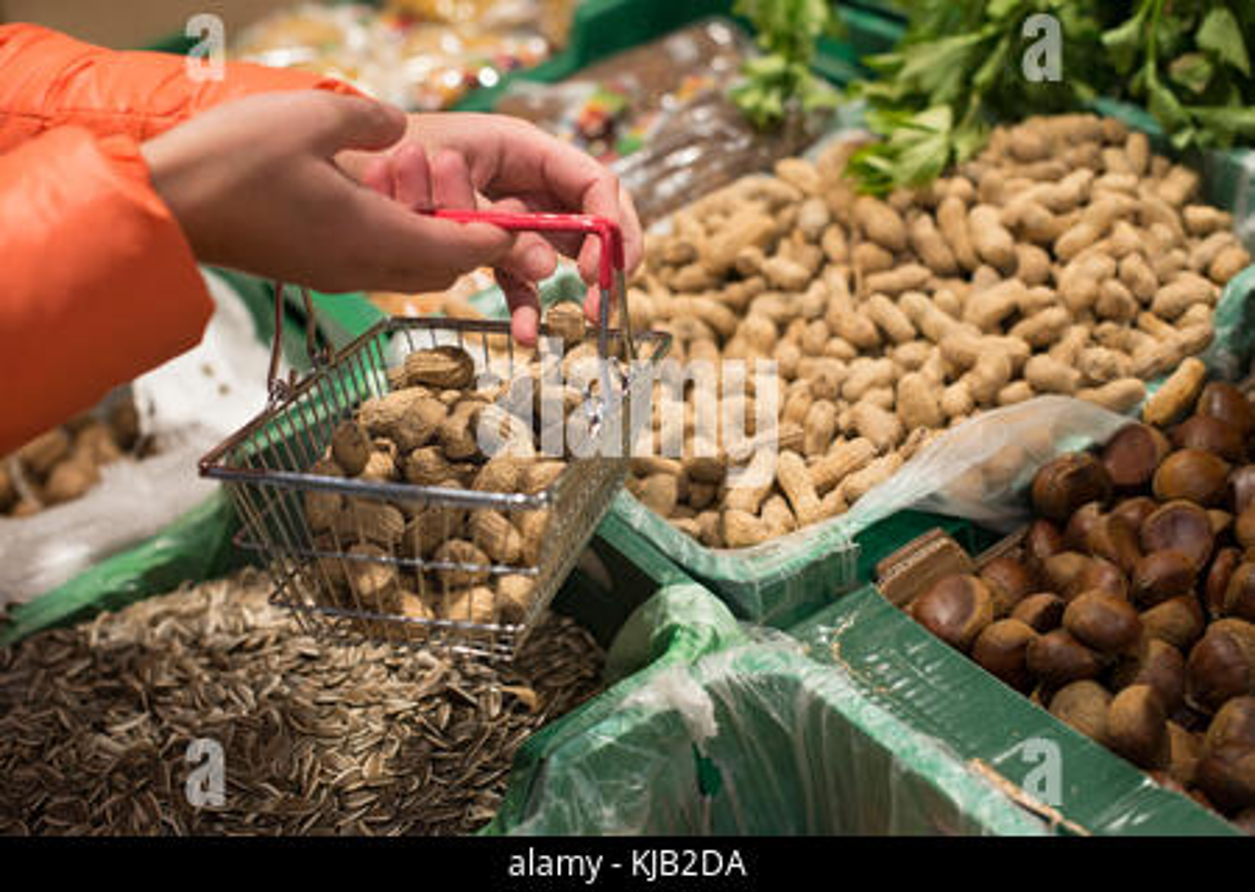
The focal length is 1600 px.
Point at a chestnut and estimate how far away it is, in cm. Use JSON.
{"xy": [1069, 486], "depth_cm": 72.9}
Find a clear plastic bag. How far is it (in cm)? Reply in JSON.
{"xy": [988, 464], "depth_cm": 74.4}
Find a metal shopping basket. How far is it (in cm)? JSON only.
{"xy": [408, 519], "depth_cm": 61.3}
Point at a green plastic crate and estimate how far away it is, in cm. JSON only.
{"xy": [991, 720], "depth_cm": 64.6}
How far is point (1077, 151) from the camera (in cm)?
90.5
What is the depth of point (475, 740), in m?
0.692
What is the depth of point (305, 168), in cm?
51.3
